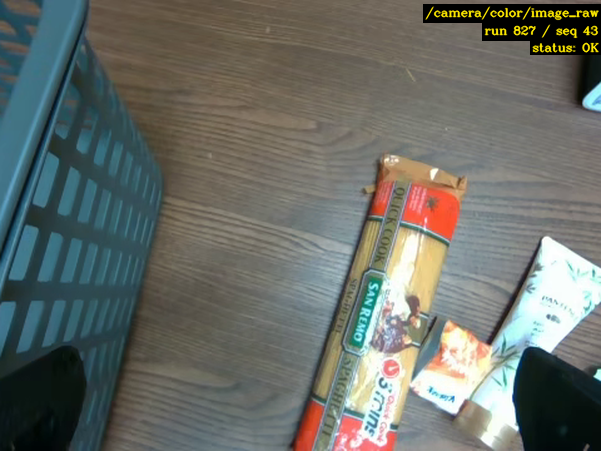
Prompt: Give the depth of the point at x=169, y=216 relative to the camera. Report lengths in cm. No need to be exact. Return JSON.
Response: {"result_cm": 43}

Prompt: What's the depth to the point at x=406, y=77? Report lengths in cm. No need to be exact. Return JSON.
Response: {"result_cm": 46}

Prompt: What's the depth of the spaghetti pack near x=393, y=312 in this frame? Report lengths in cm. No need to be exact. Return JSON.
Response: {"result_cm": 38}

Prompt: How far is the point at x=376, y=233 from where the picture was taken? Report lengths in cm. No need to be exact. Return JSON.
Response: {"result_cm": 41}

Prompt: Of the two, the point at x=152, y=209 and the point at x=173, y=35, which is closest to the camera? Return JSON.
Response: {"result": "point at x=152, y=209"}

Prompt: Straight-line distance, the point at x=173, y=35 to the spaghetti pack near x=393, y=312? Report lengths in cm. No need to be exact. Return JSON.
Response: {"result_cm": 39}

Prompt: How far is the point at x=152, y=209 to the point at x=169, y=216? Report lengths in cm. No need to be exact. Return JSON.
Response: {"result_cm": 3}

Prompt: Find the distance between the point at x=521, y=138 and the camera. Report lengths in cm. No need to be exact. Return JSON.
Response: {"result_cm": 45}

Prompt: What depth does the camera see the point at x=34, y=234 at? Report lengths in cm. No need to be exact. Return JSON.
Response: {"result_cm": 20}

